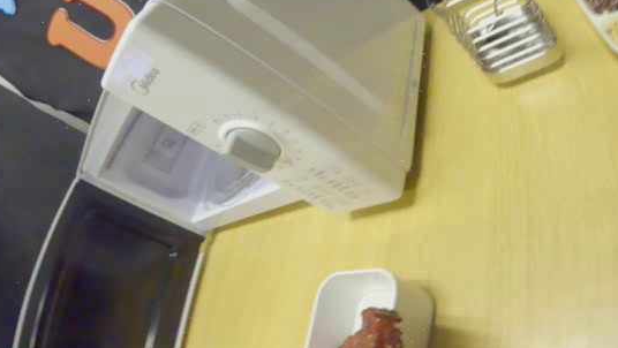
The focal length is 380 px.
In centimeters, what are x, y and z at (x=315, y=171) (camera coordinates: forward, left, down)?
(26.5, -0.4, -0.3)

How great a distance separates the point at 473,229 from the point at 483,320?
0.235ft

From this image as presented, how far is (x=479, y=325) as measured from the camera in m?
0.19

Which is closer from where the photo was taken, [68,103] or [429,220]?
[429,220]

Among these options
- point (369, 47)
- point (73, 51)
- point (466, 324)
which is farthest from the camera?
point (73, 51)

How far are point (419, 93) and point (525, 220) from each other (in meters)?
0.21

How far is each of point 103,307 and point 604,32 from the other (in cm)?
66.9

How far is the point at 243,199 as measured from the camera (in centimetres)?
42.4

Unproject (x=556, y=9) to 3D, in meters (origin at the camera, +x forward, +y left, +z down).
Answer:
(0.264, -0.227, -0.192)

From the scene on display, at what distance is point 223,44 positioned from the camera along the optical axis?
203 millimetres

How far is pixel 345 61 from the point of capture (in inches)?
10.60

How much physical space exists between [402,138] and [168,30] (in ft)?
0.65

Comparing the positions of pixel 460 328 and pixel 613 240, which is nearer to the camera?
pixel 613 240

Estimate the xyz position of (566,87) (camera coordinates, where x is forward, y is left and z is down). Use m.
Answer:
(0.222, -0.189, -0.083)

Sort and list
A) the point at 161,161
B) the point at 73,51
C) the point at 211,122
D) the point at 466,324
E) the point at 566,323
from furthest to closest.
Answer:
the point at 73,51
the point at 161,161
the point at 211,122
the point at 466,324
the point at 566,323

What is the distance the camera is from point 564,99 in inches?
8.67

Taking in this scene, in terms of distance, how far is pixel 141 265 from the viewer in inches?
19.96

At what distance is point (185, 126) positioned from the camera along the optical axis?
0.25 m

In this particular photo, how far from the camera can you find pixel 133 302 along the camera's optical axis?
47.5cm

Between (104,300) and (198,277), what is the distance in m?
0.16

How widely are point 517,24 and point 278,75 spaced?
8.18 inches

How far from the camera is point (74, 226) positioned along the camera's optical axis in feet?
1.48

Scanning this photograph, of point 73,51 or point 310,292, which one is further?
point 73,51
